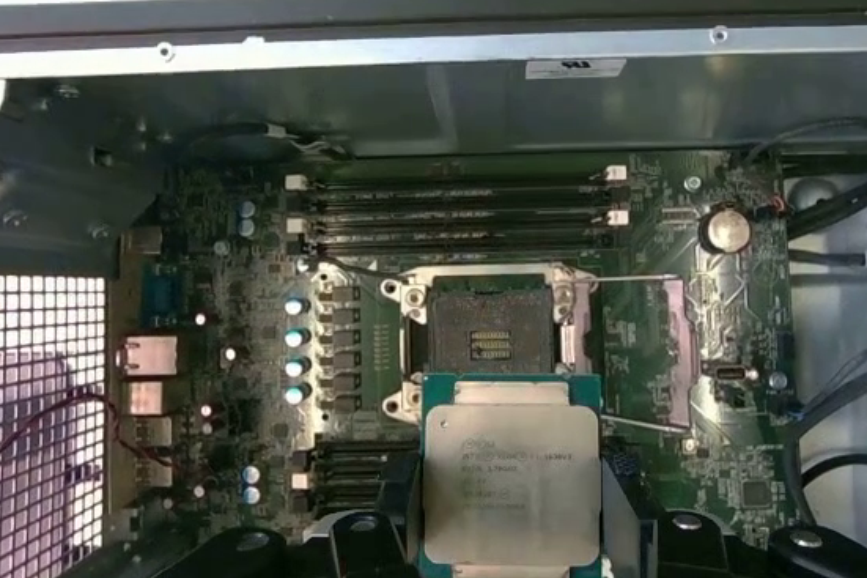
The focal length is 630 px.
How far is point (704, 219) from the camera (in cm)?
29.7
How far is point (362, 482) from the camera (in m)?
0.290
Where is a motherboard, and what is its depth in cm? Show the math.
Position in the image: (309, 289)
Endpoints: (123, 342), (792, 349)
Size in pixels = sqrt((792 - 123)**2 + (349 - 342)**2) = 669 px
Real size ~ 30.2 cm
Distance = focal length * real size / size in pixels = 630 * 30.2 / 669 = 28.4 cm
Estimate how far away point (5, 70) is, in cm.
15.7
